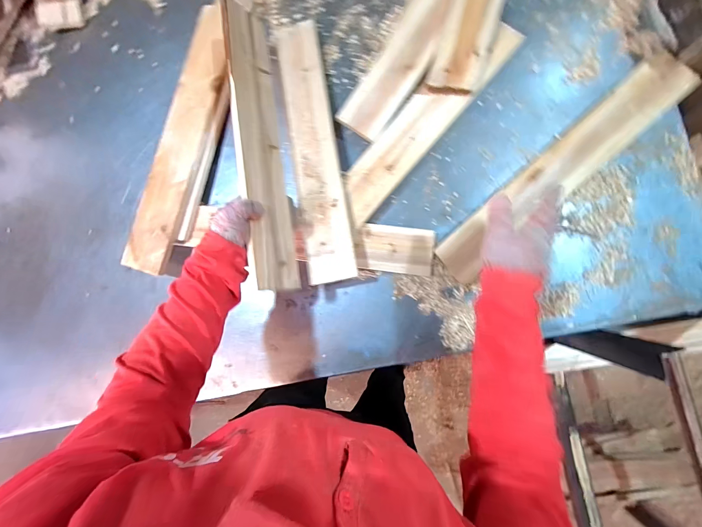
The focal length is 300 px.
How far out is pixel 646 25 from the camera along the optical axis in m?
0.51

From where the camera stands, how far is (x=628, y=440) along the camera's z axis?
0.86 metres

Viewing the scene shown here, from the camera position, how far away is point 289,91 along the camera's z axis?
1.818 ft

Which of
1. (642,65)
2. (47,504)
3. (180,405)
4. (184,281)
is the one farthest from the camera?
(642,65)

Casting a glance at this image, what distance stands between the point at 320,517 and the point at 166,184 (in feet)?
1.85

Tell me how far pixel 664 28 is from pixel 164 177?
0.89 meters

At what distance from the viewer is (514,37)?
50.9 centimetres

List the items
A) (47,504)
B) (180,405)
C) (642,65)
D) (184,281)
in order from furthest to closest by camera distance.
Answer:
1. (642,65)
2. (184,281)
3. (180,405)
4. (47,504)

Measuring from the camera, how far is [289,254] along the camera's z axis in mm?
462

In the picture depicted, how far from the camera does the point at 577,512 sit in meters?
0.68

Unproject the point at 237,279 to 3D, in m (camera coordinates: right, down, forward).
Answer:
(-0.156, 0.022, 0.415)

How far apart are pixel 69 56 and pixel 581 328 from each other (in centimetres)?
111.6

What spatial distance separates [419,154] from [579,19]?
0.36m

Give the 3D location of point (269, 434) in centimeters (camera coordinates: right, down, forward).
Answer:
(-6.3, 13.2, 23.3)

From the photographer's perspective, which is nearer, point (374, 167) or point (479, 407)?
point (479, 407)

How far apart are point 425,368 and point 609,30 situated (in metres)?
1.06

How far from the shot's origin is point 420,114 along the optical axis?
521 millimetres

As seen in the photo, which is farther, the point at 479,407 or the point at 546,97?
the point at 546,97

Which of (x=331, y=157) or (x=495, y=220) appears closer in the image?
(x=495, y=220)

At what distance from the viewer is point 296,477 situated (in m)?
0.21

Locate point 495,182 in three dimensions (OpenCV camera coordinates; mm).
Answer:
(244, -136, 512)

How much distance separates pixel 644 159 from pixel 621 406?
96.9 cm

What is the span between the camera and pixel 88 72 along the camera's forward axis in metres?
0.63
